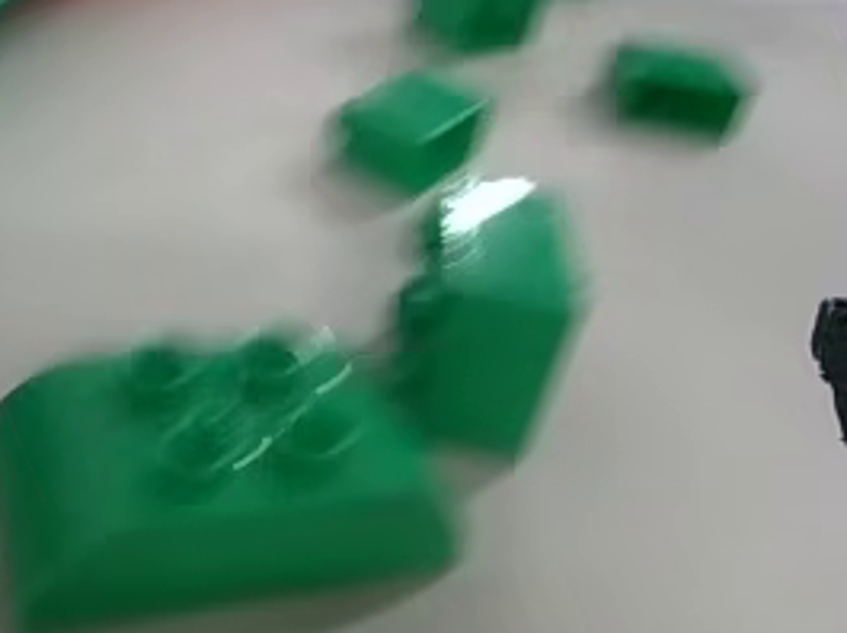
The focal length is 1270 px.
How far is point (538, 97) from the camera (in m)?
0.316
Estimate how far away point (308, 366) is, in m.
0.175
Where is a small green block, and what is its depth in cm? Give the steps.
Position in the image: (407, 135)
Endpoints: (354, 100), (468, 157)
Span in pixels = √((468 - 354)² + (157 - 100)²) = 127 px
True span ≈ 2.8 cm
Depth = focal length · true span / span in pixels = 1270 · 2.8 / 127 = 28.0 cm
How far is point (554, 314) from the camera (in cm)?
18.2
